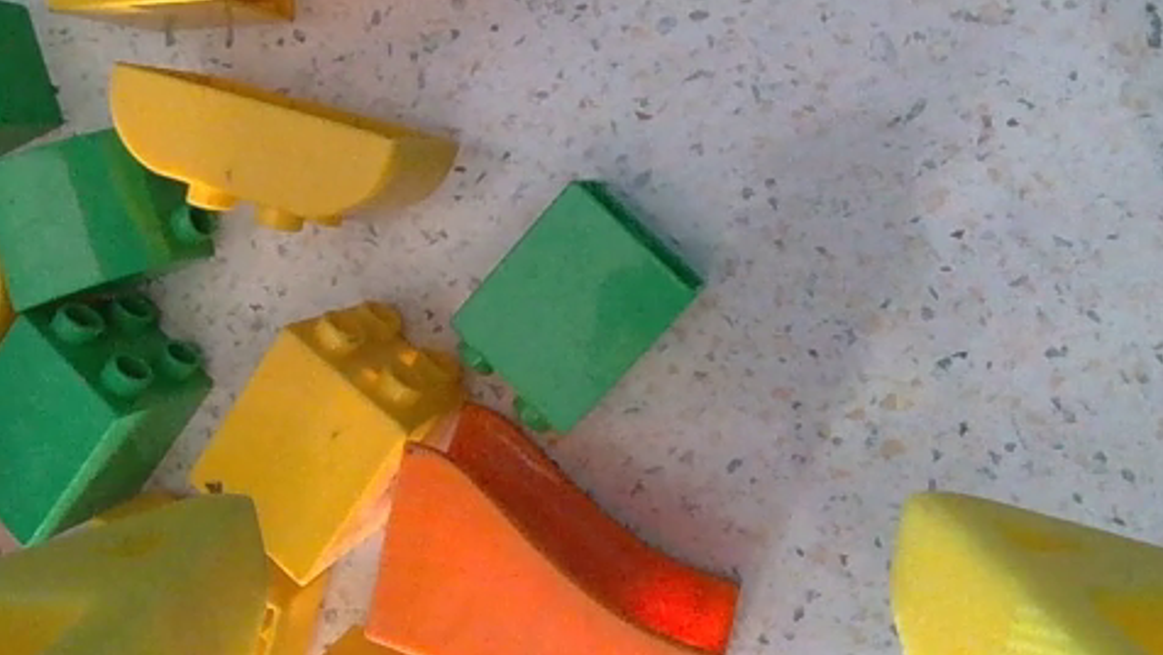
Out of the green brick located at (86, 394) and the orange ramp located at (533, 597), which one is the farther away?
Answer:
green brick
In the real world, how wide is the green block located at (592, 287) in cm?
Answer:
4.0
